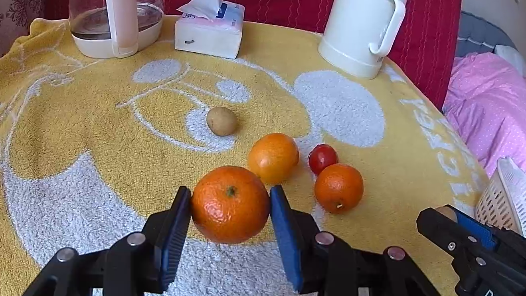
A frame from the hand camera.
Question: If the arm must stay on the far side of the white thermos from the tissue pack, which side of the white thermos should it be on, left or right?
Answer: Right.

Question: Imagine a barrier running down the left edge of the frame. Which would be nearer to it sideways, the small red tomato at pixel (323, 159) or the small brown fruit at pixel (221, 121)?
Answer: The small brown fruit.

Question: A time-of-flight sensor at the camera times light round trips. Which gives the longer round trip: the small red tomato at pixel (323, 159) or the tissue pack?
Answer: The tissue pack.

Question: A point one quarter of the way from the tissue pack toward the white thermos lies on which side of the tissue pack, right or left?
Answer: Right.

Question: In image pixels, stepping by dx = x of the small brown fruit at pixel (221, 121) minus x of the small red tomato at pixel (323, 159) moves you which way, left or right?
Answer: Left.

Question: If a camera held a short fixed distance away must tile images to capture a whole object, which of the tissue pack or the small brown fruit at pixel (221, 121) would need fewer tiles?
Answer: The small brown fruit.

